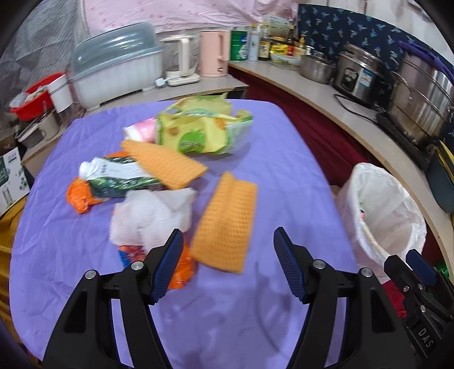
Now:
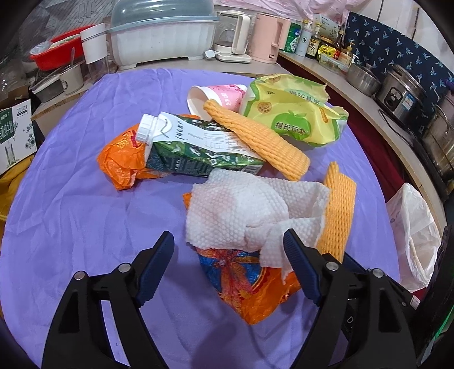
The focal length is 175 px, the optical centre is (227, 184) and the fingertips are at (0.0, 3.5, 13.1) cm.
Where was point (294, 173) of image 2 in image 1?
[175, 184]
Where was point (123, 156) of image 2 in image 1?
[78, 191]
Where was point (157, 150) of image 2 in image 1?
[92, 185]
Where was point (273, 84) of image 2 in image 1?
[179, 109]
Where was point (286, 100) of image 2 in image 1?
[188, 121]
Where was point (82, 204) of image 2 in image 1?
[59, 226]
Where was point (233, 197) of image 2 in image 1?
[130, 208]
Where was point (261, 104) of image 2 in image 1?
[170, 130]
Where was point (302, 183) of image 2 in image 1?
[179, 191]
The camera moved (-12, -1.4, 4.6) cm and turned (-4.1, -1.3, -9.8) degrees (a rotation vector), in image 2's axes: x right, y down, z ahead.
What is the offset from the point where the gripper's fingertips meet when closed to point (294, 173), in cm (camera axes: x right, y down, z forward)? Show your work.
In image 1: (175, 184)
Lens distortion: small
Without the rotation = (175, 184) rotated by (4.1, 1.3, 9.8) degrees = (181, 163)
Disparity in x = 181 − 294 = -113 px
Pixels from centre = 181 − 227 = -46 px
Depth = (focal length × move right − pixels from centre × move ahead) / disparity = (175 × (-12) − (-46) × 4.6) / (-113) = (-2100 − (-211.6)) / (-113) = -1888.4 / (-113) = 16.7 cm
Right of the camera ≈ 6.8 cm
Down from the camera ≈ -1.1 cm
From the fingertips = (right, down, depth) − fingertips = (6.8, -1.1, 16.7) − (0.0, 3.5, 13.1) = (6.8, -4.6, 3.6) cm
Is that point where the fingertips would close? no
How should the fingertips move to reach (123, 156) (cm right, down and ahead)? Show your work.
In image 1: (78, 191)
Lens distortion: too large to triangulate
Depth by eye ≈ 16.3 cm
Right of the camera ≈ -11.2 cm
Down from the camera ≈ -3.0 cm
From the fingertips = (right, down, depth) − fingertips = (-11.2, -3.0, 16.3) − (0.0, 3.5, 13.1) = (-11.2, -6.5, 3.2) cm
Is that point where the fingertips would close? no
